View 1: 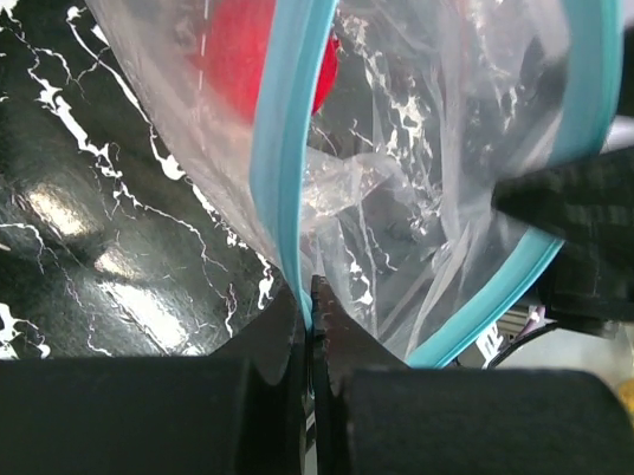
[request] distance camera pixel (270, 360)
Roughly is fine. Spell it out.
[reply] eight centimetres
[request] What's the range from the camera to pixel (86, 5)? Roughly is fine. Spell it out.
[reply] twenty-four centimetres
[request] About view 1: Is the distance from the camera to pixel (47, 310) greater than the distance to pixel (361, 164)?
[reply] nope
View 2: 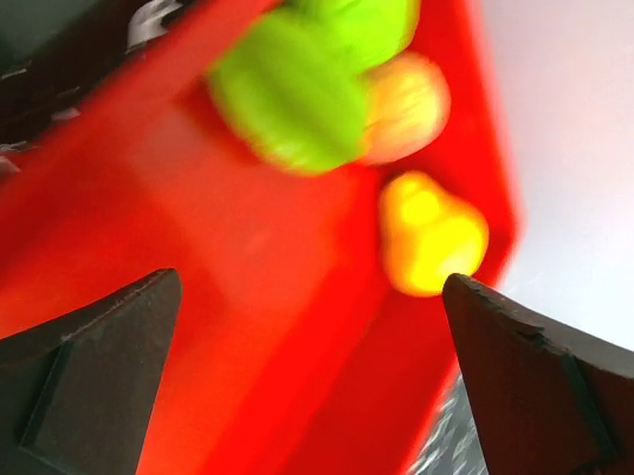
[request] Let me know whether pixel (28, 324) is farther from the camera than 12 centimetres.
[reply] yep
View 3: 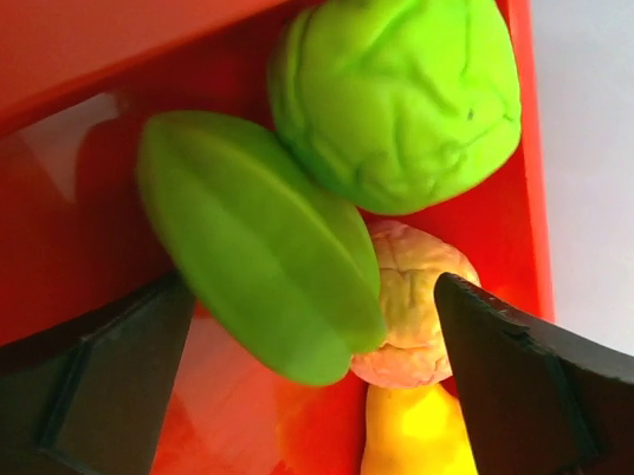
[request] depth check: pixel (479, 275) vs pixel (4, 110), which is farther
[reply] pixel (479, 275)
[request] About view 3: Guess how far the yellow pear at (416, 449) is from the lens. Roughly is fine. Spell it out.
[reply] twenty-two centimetres
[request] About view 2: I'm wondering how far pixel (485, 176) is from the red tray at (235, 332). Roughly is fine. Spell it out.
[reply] twenty-two centimetres
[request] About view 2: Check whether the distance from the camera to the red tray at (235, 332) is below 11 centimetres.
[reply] nope
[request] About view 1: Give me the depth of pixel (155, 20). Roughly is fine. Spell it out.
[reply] twenty-five centimetres
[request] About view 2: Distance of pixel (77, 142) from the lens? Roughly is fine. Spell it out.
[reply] twelve centimetres
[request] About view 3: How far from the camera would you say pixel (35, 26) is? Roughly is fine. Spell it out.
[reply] six centimetres
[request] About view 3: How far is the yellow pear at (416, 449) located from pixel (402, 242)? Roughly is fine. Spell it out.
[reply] ten centimetres
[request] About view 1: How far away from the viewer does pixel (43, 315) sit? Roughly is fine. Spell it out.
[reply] twenty-three centimetres
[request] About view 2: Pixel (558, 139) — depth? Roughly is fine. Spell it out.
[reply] thirty-five centimetres
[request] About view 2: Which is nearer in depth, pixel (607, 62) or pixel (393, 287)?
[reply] pixel (607, 62)
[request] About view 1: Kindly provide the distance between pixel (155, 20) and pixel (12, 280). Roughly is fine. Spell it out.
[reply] fifteen centimetres
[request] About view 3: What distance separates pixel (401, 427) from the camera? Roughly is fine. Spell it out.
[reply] twenty-two centimetres
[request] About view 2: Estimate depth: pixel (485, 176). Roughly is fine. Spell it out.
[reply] thirty-five centimetres
